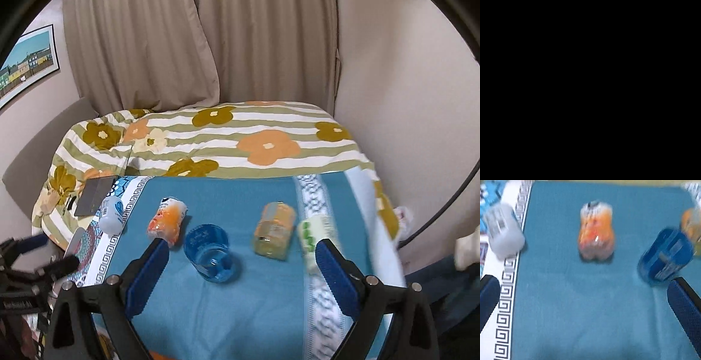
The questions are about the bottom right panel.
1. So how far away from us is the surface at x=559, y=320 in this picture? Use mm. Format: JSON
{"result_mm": 294}
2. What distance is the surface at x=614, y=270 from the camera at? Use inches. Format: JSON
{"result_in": 13.2}
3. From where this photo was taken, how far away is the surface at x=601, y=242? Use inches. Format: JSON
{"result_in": 11.5}
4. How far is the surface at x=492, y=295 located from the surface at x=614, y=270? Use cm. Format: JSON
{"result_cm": 25.2}
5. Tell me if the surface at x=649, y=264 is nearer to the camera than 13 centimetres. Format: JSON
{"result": false}
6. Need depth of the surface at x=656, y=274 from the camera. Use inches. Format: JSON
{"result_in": 11.6}
